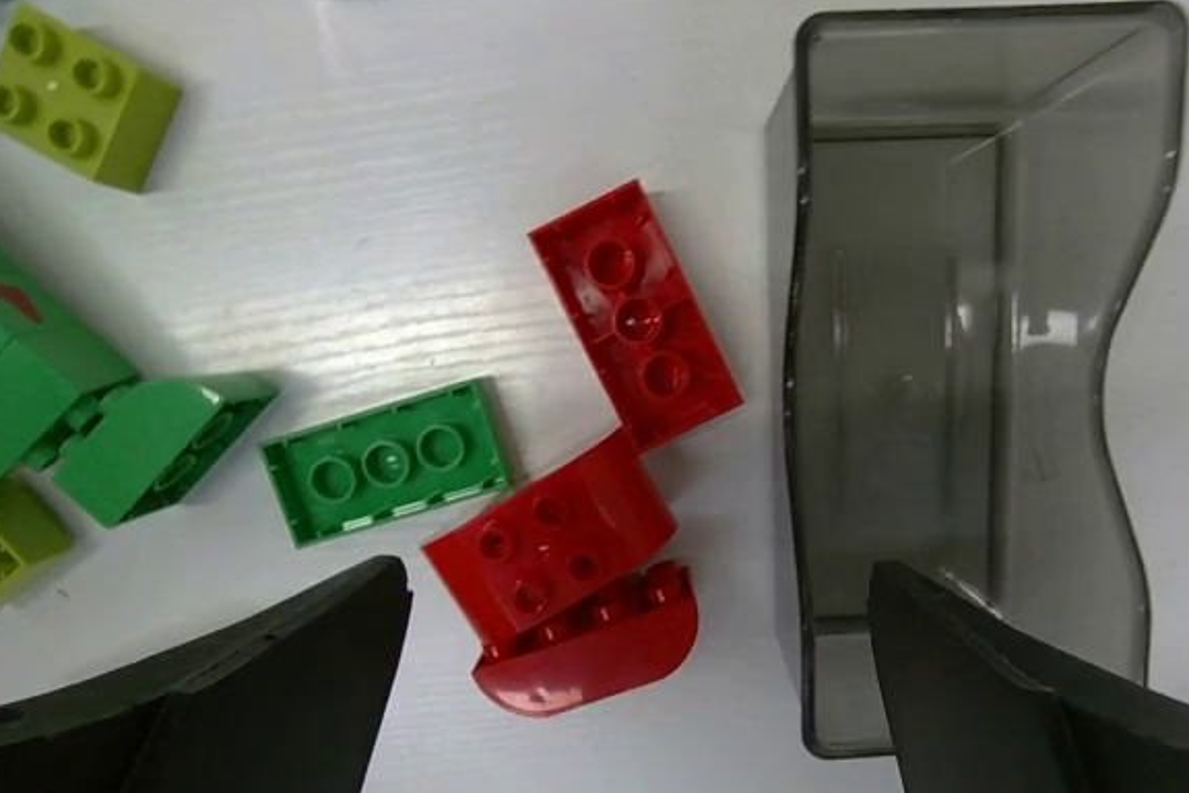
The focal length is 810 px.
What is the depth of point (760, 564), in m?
0.25
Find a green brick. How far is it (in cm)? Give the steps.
Position in the image: (415, 455)
Endpoints: (278, 494), (494, 432)
Span in pixels = sqrt((494 - 278)**2 + (494 - 432)**2) = 225 px
Real span ~ 6.4 cm
Depth = focal length * real span / span in pixels = 810 * 6.4 / 225 = 23.0 cm
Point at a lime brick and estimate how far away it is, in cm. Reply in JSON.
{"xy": [25, 537], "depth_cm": 22.0}
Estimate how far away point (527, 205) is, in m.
0.23
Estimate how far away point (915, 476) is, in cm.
24.2
